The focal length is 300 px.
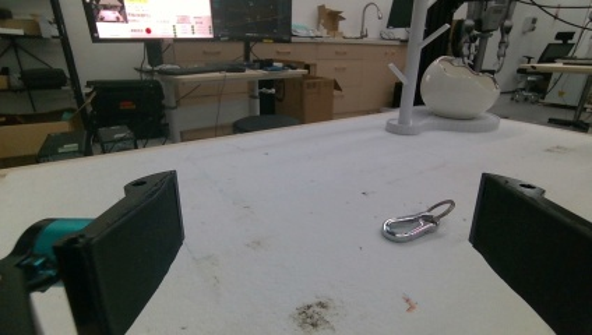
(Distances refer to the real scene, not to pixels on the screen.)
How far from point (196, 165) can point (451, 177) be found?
29.1cm

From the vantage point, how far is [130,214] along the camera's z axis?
0.07m

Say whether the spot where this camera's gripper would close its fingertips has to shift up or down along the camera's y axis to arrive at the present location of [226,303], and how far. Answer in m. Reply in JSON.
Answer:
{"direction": "down", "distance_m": 0.067}

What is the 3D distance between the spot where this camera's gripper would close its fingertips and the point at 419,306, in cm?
10.4

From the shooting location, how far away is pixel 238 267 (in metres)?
0.19

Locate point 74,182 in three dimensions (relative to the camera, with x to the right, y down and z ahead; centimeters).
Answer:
(-22.2, 1.6, 30.3)

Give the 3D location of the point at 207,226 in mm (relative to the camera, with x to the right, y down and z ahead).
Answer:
(-67, 46, 233)

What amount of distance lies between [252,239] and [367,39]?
324.0cm

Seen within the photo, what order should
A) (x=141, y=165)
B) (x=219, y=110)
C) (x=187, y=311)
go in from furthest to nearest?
(x=219, y=110) > (x=141, y=165) > (x=187, y=311)

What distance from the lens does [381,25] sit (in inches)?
129.76

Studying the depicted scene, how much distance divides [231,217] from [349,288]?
11.4cm

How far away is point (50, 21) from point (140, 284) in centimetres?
301.1

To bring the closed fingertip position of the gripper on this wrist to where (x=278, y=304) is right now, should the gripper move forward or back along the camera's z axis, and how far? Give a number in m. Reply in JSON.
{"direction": "forward", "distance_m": 0.050}

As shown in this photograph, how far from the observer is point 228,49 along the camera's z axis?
2326 millimetres

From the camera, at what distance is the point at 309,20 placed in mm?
2890

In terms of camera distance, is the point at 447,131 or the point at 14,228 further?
the point at 447,131

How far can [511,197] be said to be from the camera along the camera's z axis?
0.08 m

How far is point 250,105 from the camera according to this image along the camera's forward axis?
1.97m

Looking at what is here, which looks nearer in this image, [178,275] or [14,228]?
[178,275]

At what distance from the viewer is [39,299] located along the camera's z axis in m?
0.16

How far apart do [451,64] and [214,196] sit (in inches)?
20.90

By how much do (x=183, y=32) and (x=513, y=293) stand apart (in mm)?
1757

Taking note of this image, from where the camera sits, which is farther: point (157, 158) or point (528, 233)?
point (157, 158)

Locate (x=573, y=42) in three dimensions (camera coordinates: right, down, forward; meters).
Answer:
(3.588, -1.598, 3.878)

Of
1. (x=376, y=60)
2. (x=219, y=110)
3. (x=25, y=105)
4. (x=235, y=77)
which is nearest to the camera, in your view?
(x=235, y=77)

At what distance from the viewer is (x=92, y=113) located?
218.6cm

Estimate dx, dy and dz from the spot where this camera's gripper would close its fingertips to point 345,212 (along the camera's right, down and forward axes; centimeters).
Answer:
(3.3, 3.3, 14.5)
